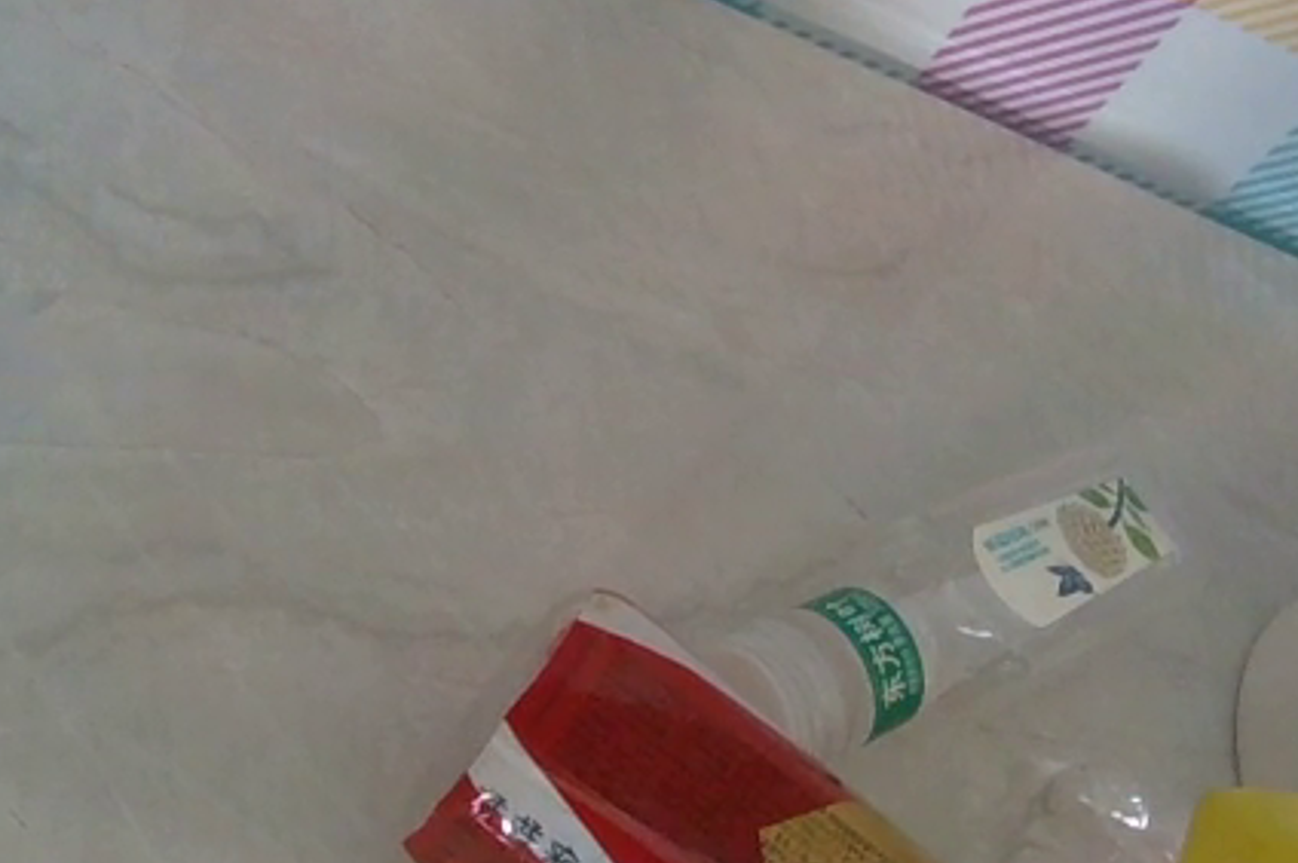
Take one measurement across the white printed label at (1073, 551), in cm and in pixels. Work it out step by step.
Real size ≈ 2.8 cm
Endpoints: (1048, 506), (1097, 594)
Size in pixels = √((1097 − 1048)² + (594 − 506)²) = 101 px
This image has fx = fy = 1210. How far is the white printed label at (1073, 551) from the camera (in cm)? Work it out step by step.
Depth = focal length × real size ÷ size in pixels = 1210 × 2.8 ÷ 101 = 33.5 cm
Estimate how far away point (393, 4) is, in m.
0.463
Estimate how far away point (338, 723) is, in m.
0.298
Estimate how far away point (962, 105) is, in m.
0.595
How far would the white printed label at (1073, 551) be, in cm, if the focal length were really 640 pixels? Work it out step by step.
Depth = focal length × real size ÷ size in pixels = 640 × 2.8 ÷ 101 = 17.7 cm
